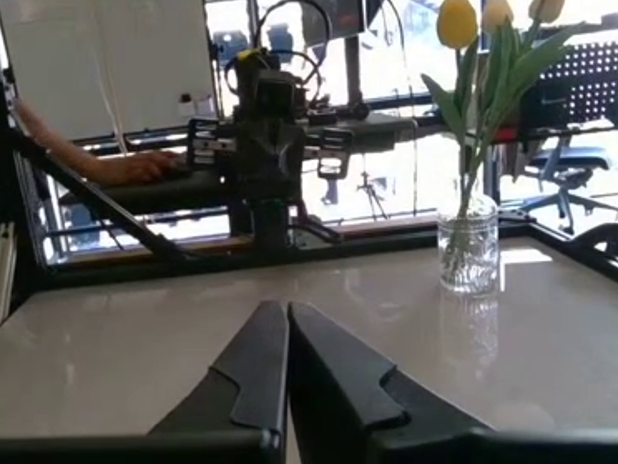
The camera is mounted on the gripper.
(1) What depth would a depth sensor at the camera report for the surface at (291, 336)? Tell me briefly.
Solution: Depth: 0.09 m.
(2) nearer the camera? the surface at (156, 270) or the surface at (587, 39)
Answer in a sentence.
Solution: The surface at (156, 270) is nearer.
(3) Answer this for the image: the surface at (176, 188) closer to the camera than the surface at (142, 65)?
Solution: yes
